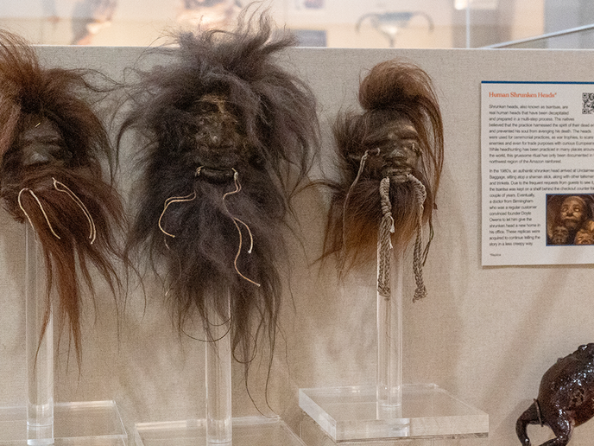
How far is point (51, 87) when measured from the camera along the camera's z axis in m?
1.07

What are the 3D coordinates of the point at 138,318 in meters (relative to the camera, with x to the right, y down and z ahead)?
(-0.29, 0.17, 1.24)

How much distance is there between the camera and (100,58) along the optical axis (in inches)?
47.7

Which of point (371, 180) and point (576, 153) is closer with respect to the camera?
point (371, 180)

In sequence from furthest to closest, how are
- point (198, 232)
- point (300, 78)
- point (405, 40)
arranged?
point (405, 40) → point (300, 78) → point (198, 232)

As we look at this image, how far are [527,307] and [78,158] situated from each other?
2.91ft

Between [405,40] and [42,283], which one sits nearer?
[42,283]

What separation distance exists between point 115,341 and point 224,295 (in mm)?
275

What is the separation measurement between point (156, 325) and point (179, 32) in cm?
52

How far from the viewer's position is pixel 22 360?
1.21 meters

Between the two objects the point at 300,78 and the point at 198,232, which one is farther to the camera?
the point at 300,78

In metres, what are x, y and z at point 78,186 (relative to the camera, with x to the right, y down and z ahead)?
(-0.34, -0.06, 1.05)

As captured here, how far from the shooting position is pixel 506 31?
7.16ft

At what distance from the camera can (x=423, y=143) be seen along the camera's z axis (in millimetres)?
1200

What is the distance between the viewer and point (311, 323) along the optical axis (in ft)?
4.25

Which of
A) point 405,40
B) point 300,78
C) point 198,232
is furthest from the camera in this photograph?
point 405,40

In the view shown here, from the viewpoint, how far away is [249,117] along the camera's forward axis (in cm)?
105

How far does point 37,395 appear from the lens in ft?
3.63

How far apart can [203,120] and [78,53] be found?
32 centimetres

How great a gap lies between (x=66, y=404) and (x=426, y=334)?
0.68m

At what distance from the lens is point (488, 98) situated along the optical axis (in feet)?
4.36

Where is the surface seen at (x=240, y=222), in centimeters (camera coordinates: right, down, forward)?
(-9, 0, 105)

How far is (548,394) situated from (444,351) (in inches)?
7.8
